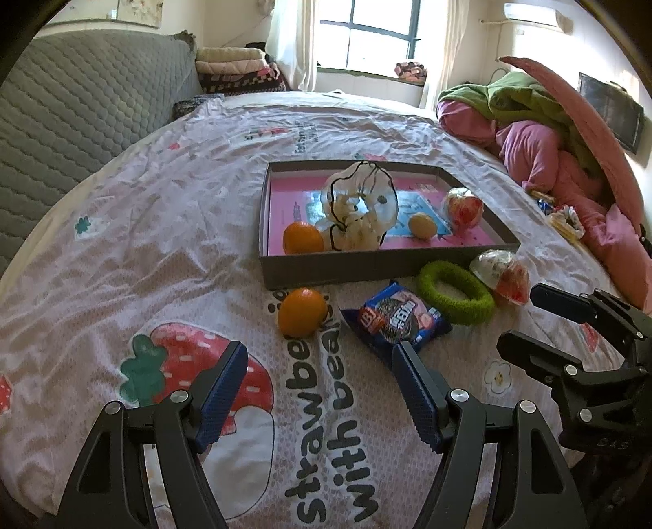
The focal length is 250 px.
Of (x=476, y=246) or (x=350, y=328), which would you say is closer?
(x=350, y=328)

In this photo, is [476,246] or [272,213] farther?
[272,213]

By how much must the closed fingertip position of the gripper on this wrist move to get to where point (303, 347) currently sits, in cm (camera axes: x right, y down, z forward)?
(-1.3, 1.4, 4.6)

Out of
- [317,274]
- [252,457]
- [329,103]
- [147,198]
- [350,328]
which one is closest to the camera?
[252,457]

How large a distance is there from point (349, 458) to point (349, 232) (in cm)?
18.9

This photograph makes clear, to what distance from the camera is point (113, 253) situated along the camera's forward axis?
8.95 inches

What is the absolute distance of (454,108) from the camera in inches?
29.67

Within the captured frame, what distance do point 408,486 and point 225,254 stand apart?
255 millimetres

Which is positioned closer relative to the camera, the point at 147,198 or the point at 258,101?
the point at 147,198

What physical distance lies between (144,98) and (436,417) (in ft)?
4.025

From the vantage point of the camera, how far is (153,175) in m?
0.362

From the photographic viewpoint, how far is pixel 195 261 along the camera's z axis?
232 mm

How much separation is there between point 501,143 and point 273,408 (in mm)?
993

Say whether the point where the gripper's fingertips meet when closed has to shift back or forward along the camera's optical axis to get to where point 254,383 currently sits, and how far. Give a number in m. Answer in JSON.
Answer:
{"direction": "forward", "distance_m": 0.020}

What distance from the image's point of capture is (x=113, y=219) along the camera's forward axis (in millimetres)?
272

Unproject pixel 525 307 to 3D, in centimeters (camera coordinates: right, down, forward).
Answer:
(22.4, 3.0, 20.9)

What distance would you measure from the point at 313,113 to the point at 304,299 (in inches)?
30.74

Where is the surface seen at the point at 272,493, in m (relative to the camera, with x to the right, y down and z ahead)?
(-0.029, 0.124, 0.105)

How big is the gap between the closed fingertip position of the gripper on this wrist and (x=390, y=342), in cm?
5.6

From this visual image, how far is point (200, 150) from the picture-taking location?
44.0 cm

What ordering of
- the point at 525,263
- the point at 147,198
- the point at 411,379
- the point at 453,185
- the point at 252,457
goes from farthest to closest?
the point at 453,185 > the point at 147,198 > the point at 525,263 > the point at 252,457 > the point at 411,379

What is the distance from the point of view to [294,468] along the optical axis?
11.7 cm

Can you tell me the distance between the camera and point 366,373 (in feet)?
0.553

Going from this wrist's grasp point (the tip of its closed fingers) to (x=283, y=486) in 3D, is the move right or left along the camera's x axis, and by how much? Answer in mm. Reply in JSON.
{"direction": "left", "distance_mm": 22}

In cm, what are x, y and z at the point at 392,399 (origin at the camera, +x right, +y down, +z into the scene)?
(4.9, 8.4, 15.6)

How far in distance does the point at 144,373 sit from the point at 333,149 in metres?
0.505

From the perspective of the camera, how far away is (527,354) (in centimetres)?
9.6
